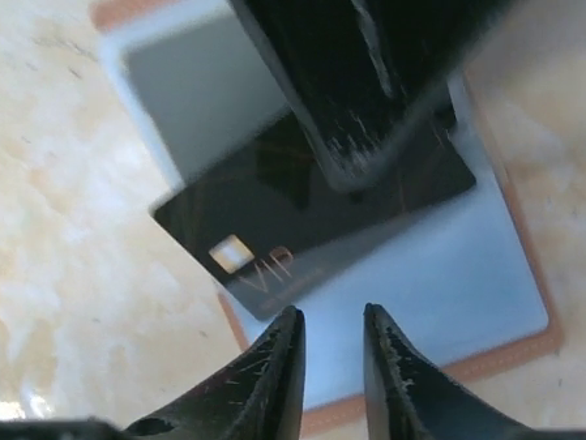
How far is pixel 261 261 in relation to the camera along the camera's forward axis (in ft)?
0.601

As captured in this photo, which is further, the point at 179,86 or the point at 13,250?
the point at 13,250

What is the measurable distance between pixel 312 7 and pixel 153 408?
155 millimetres

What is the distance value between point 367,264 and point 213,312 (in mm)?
59

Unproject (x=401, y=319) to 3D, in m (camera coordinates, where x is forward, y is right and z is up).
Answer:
(0.179, 0.035, -0.032)

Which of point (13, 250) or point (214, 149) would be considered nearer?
point (214, 149)

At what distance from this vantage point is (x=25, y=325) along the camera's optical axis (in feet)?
0.700

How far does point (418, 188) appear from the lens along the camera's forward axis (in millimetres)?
172

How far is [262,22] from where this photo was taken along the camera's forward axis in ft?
0.382

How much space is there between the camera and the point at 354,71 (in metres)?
0.126

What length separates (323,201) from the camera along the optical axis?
17.6cm

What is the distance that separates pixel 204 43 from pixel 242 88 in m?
0.017

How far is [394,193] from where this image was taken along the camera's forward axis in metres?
0.173

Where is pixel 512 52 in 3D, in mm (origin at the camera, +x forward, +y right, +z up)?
(174, 69, 53)

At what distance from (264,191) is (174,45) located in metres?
0.050

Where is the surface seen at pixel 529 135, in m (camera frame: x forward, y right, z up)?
(0.175, 0.076, 0.027)

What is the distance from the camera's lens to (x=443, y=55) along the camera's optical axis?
4.79 inches

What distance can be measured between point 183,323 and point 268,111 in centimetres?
8.1

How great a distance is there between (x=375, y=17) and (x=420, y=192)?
6.9 cm

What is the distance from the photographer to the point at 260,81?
0.563ft

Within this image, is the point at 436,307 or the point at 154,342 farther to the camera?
the point at 154,342
